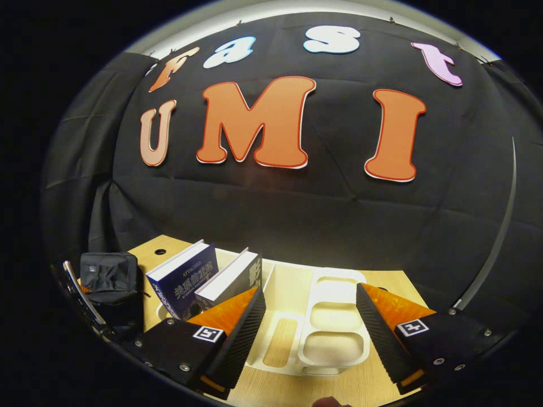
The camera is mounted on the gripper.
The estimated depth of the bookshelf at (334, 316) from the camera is 8 in.
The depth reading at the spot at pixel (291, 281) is 13 in.
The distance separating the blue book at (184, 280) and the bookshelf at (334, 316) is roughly 9 in.
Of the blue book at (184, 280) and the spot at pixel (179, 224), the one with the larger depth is the spot at pixel (179, 224).
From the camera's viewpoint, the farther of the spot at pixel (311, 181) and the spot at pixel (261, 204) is the spot at pixel (261, 204).
